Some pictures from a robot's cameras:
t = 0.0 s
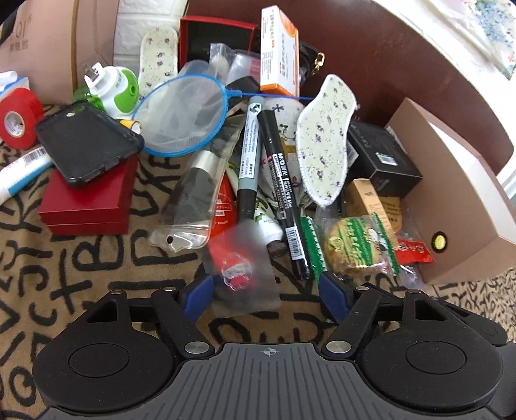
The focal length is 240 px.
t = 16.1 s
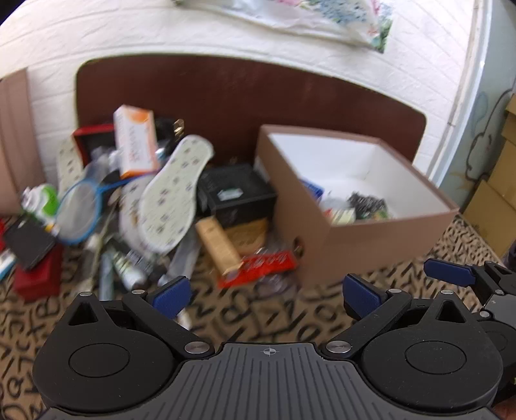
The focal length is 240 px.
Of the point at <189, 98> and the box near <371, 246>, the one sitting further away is the point at <189, 98>.
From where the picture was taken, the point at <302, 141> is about 45.5 centimetres away.
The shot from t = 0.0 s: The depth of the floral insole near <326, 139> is 23.3 centimetres.
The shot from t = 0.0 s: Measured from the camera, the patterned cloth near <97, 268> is 13.7 centimetres away.
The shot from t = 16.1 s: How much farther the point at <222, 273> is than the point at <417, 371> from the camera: 23.0 centimetres.
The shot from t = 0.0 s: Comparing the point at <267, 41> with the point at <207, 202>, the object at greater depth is the point at <267, 41>.
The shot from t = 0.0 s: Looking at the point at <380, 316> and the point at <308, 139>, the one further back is the point at <308, 139>.
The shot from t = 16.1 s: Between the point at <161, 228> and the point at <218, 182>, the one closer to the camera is the point at <161, 228>.
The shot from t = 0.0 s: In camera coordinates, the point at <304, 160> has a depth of 19.5 centimetres.
